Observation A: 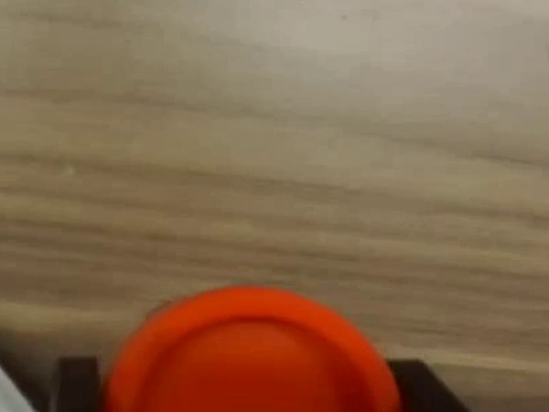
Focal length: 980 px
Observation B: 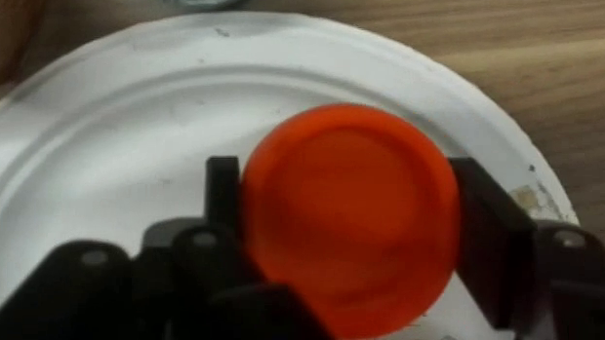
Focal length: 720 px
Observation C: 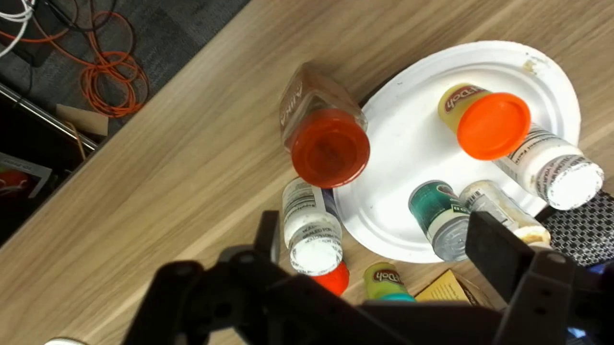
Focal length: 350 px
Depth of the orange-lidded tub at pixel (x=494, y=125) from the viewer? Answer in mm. 250mm
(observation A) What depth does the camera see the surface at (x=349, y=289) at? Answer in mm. 214mm
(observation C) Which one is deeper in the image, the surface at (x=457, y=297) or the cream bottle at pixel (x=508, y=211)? the surface at (x=457, y=297)
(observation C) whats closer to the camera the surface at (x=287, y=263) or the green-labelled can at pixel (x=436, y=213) the green-labelled can at pixel (x=436, y=213)
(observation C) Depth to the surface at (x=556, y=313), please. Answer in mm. 84mm
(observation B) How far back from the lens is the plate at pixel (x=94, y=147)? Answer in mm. 220mm
